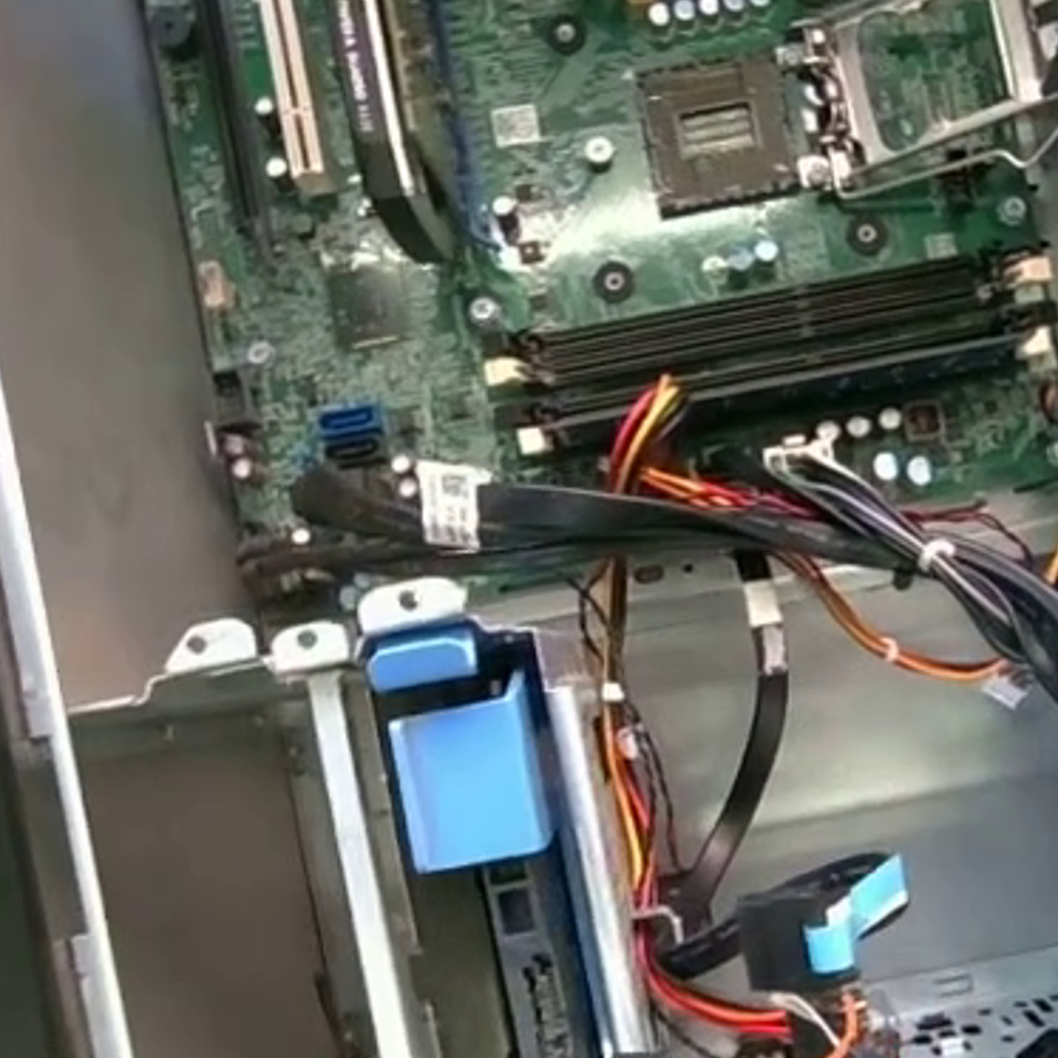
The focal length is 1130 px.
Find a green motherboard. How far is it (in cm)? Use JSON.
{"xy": [628, 219], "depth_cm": 32.7}
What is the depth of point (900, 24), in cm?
32.3
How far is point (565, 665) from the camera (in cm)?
22.1
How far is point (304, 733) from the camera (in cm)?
34.1
